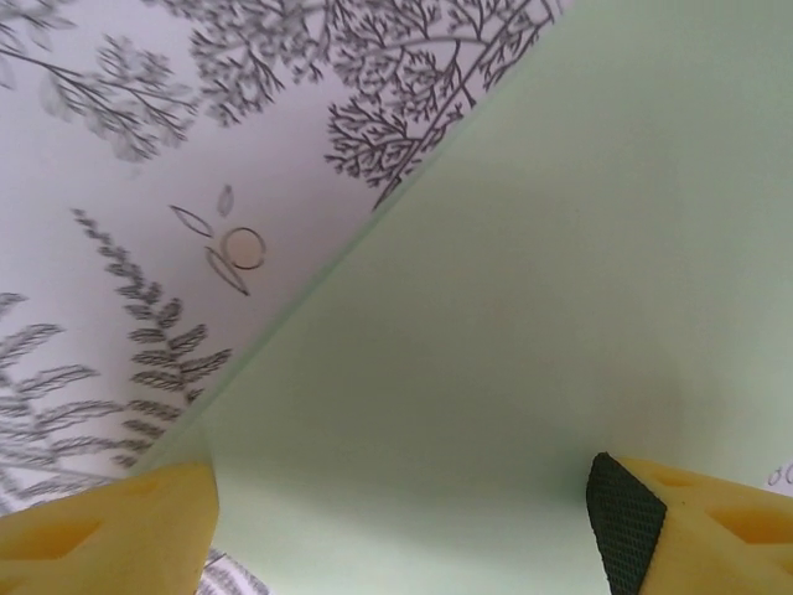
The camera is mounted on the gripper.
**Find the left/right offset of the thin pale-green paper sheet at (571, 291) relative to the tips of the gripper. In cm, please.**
3.1 centimetres to the right.

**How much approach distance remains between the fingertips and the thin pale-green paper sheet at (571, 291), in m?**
0.012 metres.

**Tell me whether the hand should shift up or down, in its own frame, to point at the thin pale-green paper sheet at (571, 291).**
Up.

